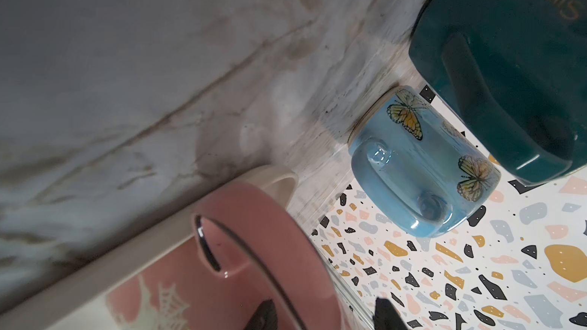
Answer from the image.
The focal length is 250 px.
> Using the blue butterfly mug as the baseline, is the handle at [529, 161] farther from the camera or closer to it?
closer
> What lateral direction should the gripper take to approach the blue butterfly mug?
right
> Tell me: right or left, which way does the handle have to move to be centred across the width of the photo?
left
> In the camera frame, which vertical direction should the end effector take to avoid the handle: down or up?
down
